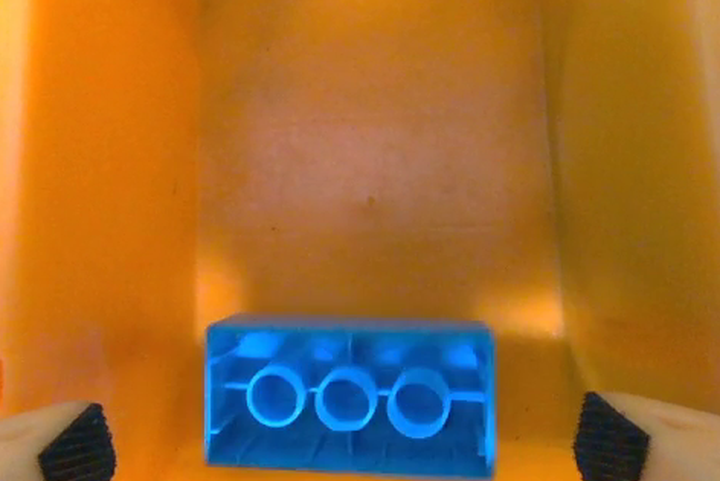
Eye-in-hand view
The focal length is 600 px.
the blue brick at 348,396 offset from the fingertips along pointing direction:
2.6 centimeters.
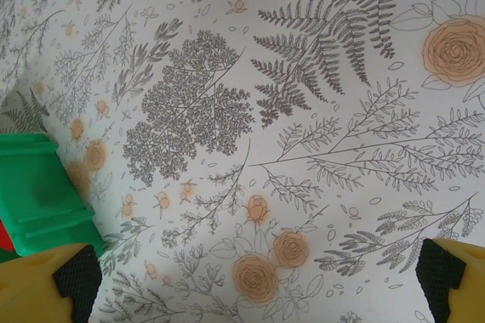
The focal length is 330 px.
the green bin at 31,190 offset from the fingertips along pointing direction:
18.9 centimeters.
